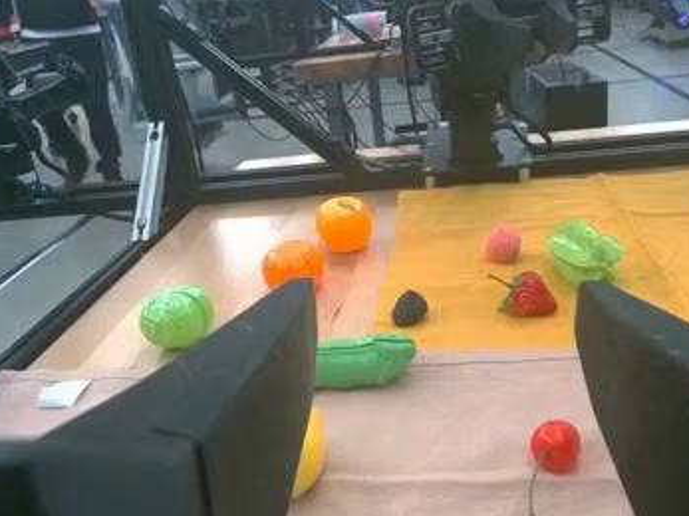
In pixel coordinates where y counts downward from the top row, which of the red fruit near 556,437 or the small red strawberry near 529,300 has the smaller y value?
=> the small red strawberry
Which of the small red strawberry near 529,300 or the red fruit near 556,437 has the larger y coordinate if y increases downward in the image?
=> the red fruit
